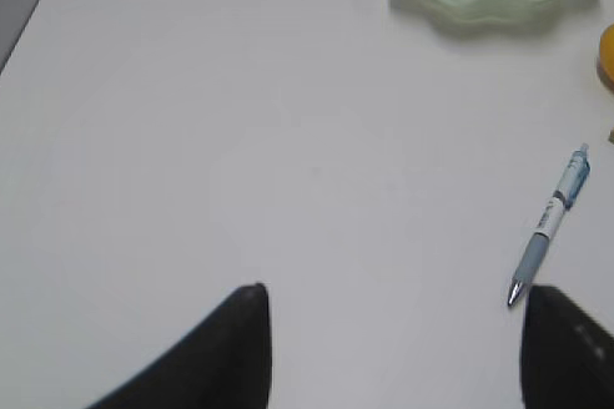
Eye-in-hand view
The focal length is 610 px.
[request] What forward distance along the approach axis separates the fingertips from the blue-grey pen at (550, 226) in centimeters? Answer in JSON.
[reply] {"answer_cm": 26.9}
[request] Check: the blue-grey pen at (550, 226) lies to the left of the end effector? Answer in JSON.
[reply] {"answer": false}
